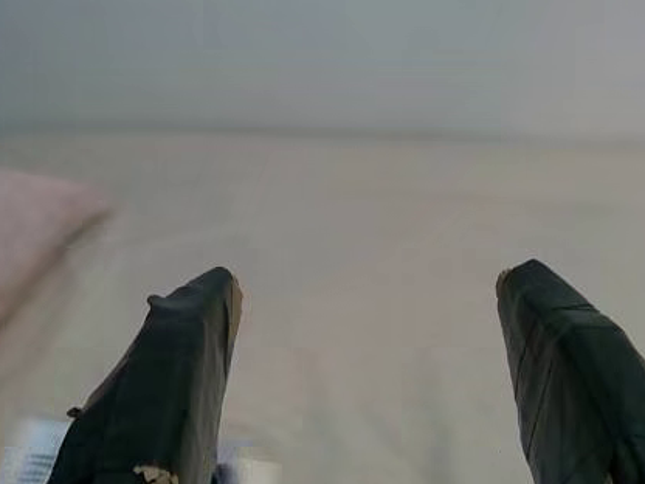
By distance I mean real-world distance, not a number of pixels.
Q1. Checking: how far is point (532, 394) from point (200, 134)?
A1. 0.870 metres

Q2. How much depth separates point (82, 351) from point (200, 134)?
A2. 0.315 metres

Q3. Which one is closer up, point (191, 131) or point (532, 394)?
A3. Point (532, 394)

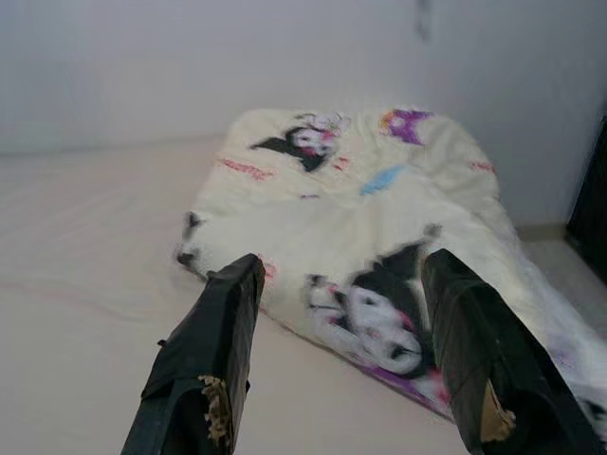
Q4. Checking: how far is point (302, 181) from point (602, 182)?
A4. 0.850 metres

Q5. How much depth separates point (356, 383) from point (57, 239)?
A5. 0.352 metres

Q6. Which one is closer up, point (227, 297) or point (302, 181)?
A6. Point (227, 297)

